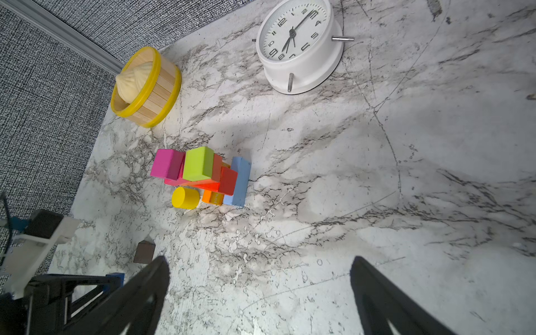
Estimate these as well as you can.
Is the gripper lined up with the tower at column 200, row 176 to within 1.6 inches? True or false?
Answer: False
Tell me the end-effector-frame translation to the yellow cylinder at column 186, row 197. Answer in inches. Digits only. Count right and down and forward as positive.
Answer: [-4.3, 3.3, 6.6]
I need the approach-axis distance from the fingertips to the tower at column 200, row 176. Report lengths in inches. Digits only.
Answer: 4.2
